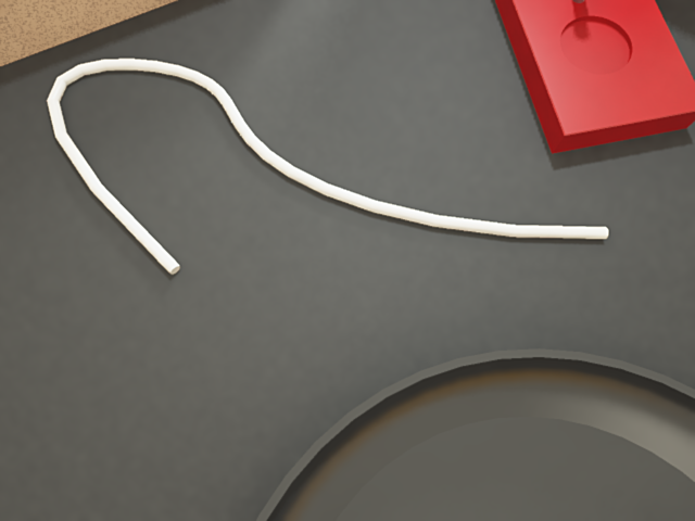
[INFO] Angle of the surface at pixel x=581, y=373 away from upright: 40°
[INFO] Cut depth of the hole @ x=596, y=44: 0.003 m
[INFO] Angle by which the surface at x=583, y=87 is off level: 0°
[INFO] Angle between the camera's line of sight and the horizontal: 72°
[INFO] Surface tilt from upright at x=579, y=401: 61°
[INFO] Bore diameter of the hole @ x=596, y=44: 0.038 m
